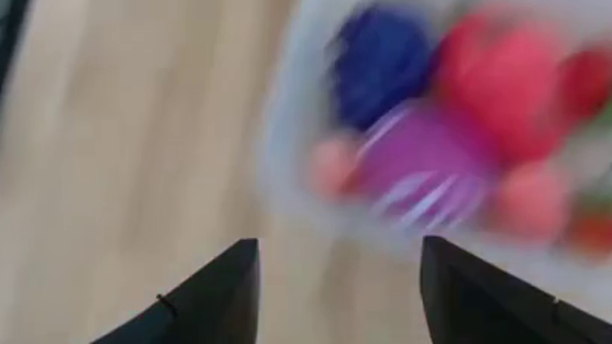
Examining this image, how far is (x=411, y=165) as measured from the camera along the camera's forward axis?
188mm

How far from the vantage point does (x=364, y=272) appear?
0.234 meters

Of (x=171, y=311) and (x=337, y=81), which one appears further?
(x=337, y=81)

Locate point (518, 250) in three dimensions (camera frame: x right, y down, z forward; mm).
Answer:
(95, 35, 221)

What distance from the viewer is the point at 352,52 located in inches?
8.37

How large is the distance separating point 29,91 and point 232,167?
14.7cm

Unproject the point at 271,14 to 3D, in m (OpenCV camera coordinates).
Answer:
(-0.020, -0.088, 0.274)

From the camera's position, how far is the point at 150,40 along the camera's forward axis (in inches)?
11.35

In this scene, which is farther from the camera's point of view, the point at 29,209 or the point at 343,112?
the point at 29,209

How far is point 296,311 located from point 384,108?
10.5cm

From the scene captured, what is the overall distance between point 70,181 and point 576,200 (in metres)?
0.261

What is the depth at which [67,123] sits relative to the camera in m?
0.288

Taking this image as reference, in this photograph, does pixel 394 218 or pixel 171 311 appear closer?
pixel 171 311

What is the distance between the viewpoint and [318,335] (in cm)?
23.2

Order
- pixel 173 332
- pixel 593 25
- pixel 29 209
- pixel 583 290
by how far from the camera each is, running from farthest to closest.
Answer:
pixel 29 209 > pixel 593 25 > pixel 583 290 > pixel 173 332

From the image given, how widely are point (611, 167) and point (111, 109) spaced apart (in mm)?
260

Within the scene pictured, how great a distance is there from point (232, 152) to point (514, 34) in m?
0.145

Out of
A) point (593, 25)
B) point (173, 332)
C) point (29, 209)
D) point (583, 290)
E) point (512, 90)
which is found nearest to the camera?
point (173, 332)

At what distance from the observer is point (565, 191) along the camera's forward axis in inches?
7.76

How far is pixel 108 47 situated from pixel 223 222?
134mm

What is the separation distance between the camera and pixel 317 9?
269mm

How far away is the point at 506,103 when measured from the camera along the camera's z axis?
7.44 inches

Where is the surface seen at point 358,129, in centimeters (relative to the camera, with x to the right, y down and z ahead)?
(2.3, -1.9, 21.8)
